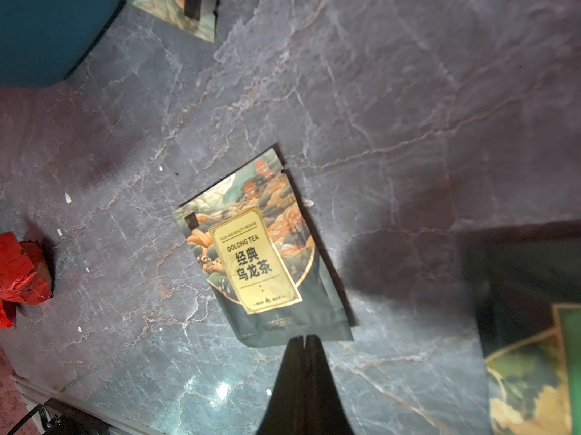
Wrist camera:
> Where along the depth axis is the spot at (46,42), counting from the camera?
12.0 cm, roughly.
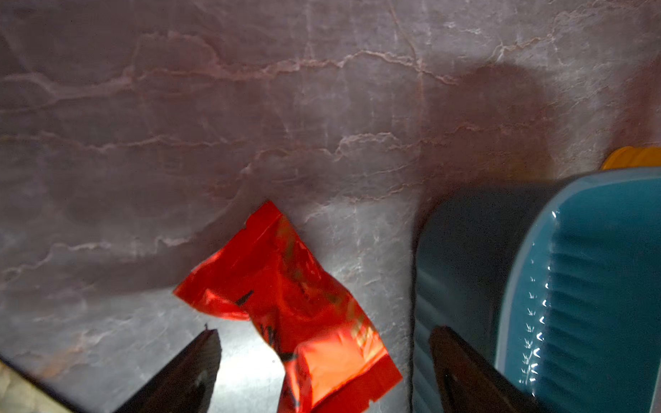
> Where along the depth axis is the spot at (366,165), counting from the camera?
13.6 cm, roughly.
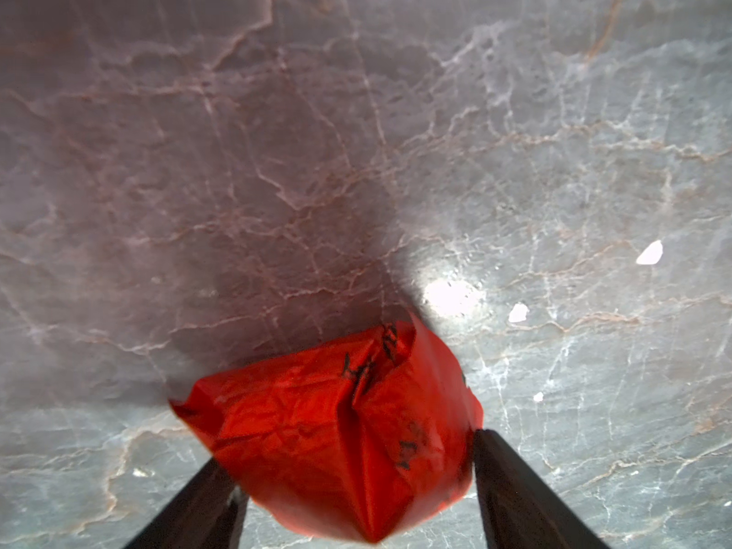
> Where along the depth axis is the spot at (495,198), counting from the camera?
8.8 cm, roughly.
